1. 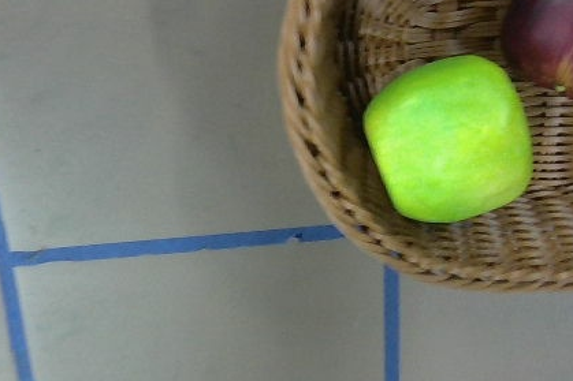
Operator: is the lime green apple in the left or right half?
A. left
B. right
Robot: B
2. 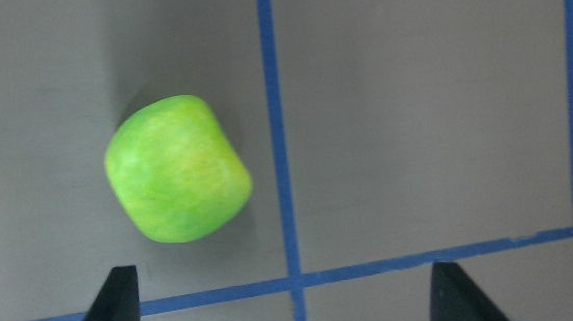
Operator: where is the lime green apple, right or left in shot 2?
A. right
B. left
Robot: B
